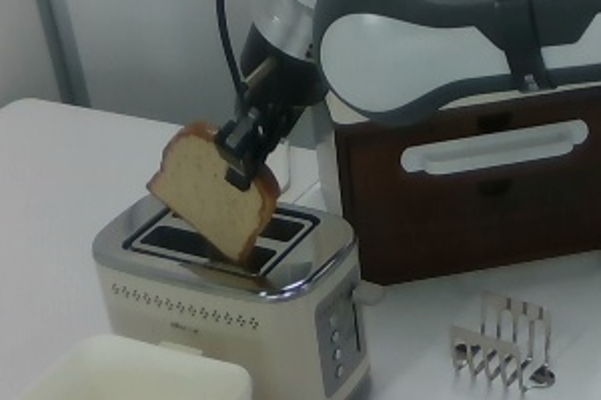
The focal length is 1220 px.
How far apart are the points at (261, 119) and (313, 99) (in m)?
0.044
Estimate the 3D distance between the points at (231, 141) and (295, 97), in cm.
6.2
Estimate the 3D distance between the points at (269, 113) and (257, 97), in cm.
1.7
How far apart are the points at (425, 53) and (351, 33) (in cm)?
4.8
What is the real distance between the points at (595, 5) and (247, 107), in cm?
34.6
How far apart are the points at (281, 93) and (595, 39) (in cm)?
30.6
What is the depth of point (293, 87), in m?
0.921
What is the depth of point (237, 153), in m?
0.947
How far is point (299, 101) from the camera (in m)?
0.935
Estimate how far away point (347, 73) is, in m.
0.755
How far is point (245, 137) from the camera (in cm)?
95.6
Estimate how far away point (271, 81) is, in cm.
92.2
